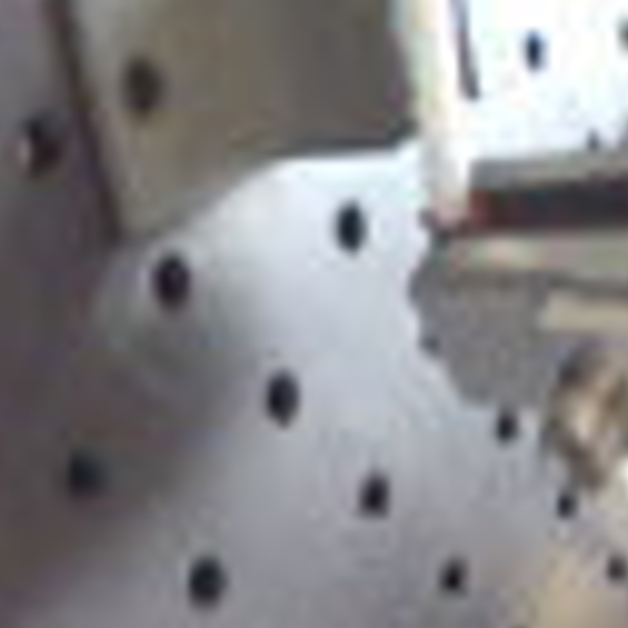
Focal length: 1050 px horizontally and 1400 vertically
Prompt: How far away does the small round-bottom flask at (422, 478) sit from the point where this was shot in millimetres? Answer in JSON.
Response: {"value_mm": null}

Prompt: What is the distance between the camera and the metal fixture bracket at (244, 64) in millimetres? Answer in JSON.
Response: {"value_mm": 150}

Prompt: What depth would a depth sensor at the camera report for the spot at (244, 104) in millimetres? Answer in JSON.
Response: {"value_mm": 151}

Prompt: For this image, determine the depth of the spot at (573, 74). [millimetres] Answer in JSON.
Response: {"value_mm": 206}

